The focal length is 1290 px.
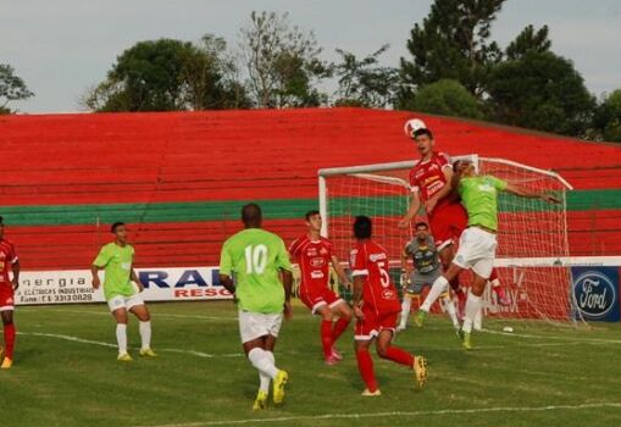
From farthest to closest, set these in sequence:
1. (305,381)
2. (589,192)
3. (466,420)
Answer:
(589,192)
(305,381)
(466,420)

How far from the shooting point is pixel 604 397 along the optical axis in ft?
43.1

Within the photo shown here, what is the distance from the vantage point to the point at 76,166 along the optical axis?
5889 centimetres

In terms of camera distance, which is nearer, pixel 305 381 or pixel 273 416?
pixel 273 416

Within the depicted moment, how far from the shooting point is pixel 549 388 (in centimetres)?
1400

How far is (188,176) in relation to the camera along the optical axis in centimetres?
5738

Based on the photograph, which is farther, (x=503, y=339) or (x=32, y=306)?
(x=32, y=306)

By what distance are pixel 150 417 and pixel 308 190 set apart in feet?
139

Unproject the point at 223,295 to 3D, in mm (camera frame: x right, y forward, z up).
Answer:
(-2947, 44037, -2802)

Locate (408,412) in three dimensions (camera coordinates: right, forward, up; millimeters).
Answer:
(938, 12393, -1915)

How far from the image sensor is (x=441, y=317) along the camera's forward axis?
29250 millimetres

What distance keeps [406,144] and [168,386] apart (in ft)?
146

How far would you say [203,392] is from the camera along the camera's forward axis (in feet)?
48.3

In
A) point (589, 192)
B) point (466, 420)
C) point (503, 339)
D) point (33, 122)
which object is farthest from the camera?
point (33, 122)

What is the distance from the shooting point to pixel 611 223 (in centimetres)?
4934

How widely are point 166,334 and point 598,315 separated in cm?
949

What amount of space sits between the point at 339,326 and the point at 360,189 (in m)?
15.9

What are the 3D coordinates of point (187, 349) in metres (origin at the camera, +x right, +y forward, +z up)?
(-1.99, 20.98, -2.20)

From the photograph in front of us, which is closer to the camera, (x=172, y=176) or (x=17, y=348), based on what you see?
(x=17, y=348)

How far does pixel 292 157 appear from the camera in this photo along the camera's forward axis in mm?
58815

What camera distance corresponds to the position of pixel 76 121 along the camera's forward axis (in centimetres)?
6383

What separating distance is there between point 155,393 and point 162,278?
2876 cm

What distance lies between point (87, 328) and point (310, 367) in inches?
437
